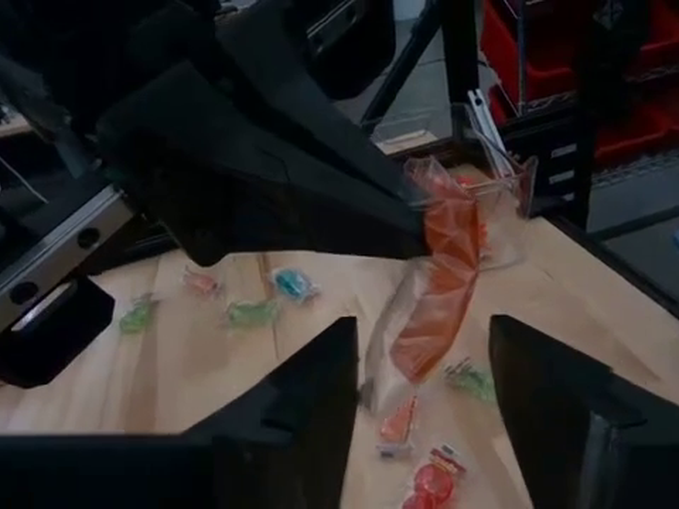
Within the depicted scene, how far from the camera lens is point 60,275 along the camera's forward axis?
12.8 centimetres

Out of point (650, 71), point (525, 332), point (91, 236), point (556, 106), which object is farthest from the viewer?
point (650, 71)

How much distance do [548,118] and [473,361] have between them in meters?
0.502

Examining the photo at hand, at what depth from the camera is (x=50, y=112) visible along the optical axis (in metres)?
0.147

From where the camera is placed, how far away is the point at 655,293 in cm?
38.5

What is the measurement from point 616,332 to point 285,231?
1.136 ft

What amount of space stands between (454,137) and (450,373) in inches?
16.71

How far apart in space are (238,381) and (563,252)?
35.0 centimetres

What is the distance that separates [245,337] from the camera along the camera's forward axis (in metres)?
0.470

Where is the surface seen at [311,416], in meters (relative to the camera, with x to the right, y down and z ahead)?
(-0.004, 0.023, 0.065)

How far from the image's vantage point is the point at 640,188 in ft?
6.592

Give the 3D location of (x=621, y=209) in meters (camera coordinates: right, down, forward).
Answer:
(1.237, -0.196, 1.906)

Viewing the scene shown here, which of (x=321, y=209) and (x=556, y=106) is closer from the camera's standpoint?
(x=321, y=209)

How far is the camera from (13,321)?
0.405ft

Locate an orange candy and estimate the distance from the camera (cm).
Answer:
(437, 289), 10.2 cm

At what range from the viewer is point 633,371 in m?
0.329

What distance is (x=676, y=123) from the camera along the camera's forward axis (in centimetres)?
169.7

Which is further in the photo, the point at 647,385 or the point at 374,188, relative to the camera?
the point at 647,385
